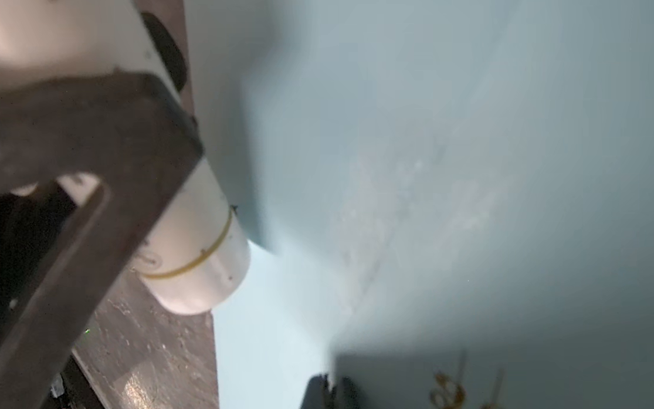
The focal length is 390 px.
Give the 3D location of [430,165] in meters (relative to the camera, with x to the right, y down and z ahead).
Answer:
(0.017, -0.006, 0.063)

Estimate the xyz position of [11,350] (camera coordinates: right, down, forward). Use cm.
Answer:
(-5.0, 2.1, 6.6)

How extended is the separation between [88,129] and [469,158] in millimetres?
54

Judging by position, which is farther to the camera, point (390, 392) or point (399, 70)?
point (390, 392)

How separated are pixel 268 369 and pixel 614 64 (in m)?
0.110

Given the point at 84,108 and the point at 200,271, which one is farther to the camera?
the point at 200,271

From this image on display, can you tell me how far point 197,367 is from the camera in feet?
0.531

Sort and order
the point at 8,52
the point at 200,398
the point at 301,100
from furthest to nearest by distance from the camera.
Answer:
1. the point at 200,398
2. the point at 301,100
3. the point at 8,52

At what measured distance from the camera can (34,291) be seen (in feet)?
0.215

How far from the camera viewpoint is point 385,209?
72mm

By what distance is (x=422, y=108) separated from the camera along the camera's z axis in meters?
0.061

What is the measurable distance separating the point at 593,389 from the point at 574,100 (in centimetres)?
3.9

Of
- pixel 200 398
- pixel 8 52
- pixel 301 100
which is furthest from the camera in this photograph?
pixel 200 398

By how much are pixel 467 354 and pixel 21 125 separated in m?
0.075

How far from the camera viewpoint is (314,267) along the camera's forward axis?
0.091 meters

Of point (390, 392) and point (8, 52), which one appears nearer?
point (8, 52)

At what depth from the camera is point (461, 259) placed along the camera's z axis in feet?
0.215

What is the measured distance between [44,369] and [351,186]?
6.1 centimetres

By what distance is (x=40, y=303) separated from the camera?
6.5cm

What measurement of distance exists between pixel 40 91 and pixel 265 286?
0.227 ft

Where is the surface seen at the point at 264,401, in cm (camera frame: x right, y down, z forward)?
(-1.9, 5.7, 12.9)

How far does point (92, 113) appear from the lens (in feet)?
0.171

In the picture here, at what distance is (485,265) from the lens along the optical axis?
63 millimetres
